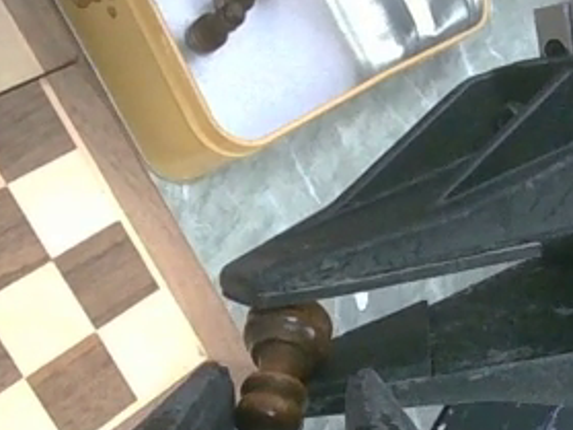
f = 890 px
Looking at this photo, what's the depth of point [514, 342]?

approx. 15.3 cm

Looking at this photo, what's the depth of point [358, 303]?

approx. 42.4 cm

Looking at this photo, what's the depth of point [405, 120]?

approx. 46.7 cm

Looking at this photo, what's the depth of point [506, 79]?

approx. 18.7 cm

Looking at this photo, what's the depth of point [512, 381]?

approx. 14.8 cm

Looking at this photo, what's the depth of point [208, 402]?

approx. 12.1 cm

